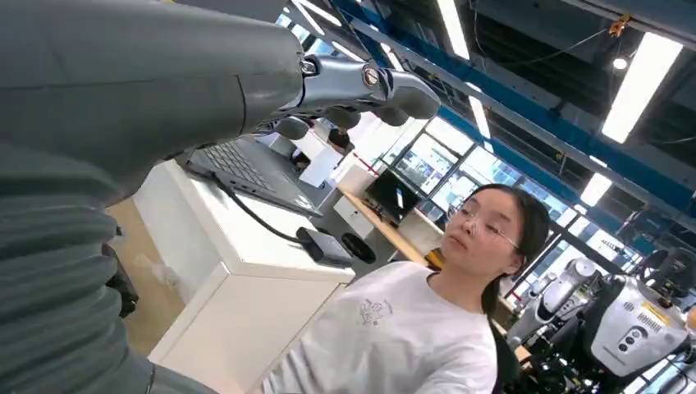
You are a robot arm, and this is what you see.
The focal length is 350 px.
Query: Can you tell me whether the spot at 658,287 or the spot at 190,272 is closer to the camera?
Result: the spot at 190,272
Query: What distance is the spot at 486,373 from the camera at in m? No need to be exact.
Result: 0.6 meters
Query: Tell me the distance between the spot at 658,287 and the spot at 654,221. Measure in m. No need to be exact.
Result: 2.7 meters
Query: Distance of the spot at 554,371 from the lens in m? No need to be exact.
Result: 1.5 meters
